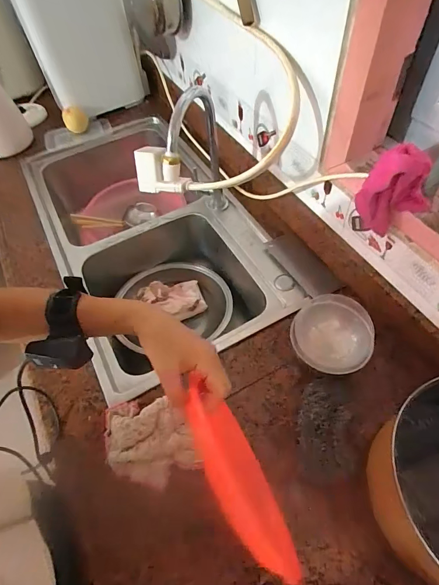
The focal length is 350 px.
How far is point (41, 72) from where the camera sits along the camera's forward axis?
104.3cm

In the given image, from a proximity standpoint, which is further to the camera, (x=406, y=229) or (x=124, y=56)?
(x=124, y=56)

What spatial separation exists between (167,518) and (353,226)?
0.53 metres

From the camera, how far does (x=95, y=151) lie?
1052mm

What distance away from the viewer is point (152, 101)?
1137 mm

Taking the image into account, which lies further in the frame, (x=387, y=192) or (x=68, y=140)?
(x=68, y=140)

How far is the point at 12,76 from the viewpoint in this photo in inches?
41.53

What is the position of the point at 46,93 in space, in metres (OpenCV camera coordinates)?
(-0.541, -0.621, 1.104)

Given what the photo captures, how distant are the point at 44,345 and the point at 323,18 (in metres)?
0.65

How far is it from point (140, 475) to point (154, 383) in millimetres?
141

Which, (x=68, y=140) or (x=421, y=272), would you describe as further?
(x=68, y=140)

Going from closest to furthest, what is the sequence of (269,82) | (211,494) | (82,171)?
(211,494) → (269,82) → (82,171)

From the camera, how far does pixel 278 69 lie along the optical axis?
0.65 meters

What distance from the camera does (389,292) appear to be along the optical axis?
58.7 cm

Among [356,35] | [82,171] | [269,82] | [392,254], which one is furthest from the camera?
[82,171]

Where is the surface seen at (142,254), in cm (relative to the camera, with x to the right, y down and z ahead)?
(-19.5, -9.6, 89.0)

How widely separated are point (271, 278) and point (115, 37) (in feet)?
2.56

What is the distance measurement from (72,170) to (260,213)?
62.7 centimetres

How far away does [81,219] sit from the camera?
3.202 ft

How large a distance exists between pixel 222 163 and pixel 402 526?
817 millimetres

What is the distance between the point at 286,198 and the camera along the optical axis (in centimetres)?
75.3

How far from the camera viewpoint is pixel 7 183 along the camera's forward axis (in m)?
0.97

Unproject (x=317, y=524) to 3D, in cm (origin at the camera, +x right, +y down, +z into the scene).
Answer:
(13.2, 31.4, 47.8)
